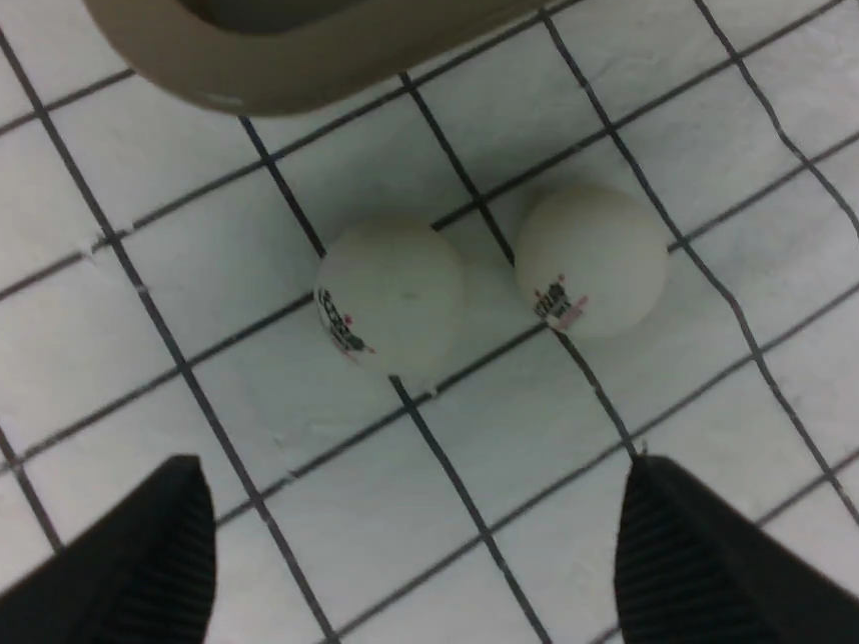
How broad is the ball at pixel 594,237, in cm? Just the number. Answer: 4
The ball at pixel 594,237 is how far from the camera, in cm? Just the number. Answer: 23
